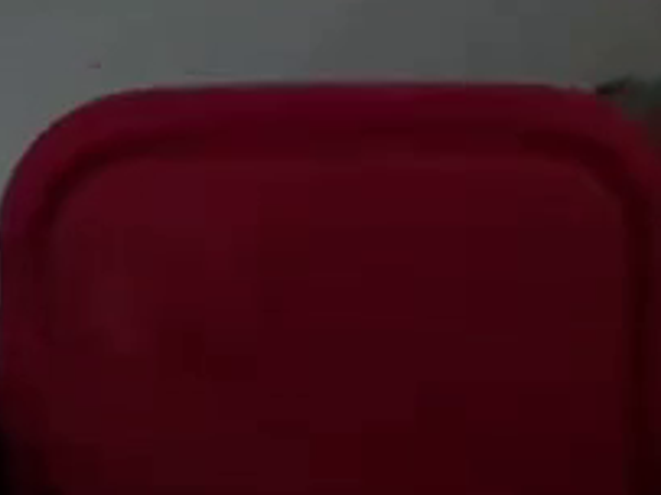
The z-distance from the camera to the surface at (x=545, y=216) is 7.1 cm.
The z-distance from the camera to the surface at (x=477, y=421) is 7.1 cm.
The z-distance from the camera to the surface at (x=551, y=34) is 16.1 cm.
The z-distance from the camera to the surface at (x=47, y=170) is 7.0 cm.
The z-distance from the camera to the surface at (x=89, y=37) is 15.8 cm.
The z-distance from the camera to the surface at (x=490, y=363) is 7.1 cm.
